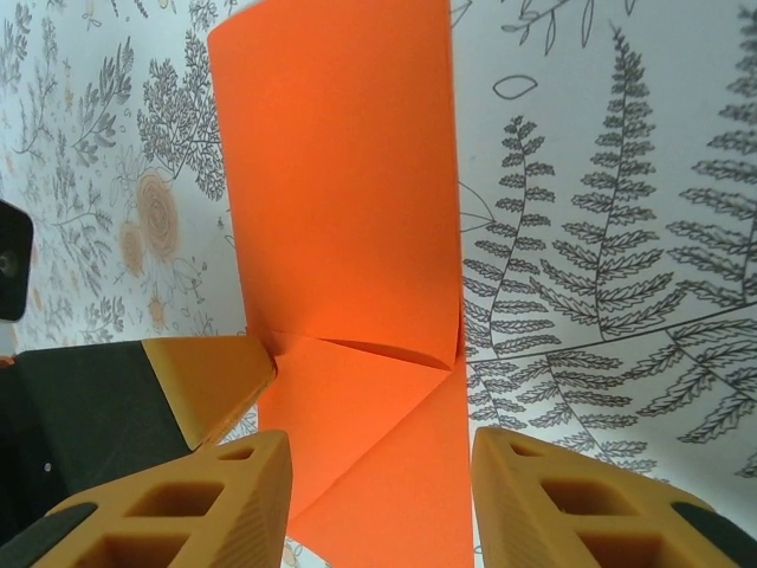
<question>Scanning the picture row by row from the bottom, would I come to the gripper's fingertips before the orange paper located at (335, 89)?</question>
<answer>yes</answer>
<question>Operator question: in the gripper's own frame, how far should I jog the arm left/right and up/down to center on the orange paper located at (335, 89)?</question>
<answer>13 mm to the left, 63 mm up</answer>
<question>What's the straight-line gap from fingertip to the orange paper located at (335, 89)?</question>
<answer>94 mm</answer>
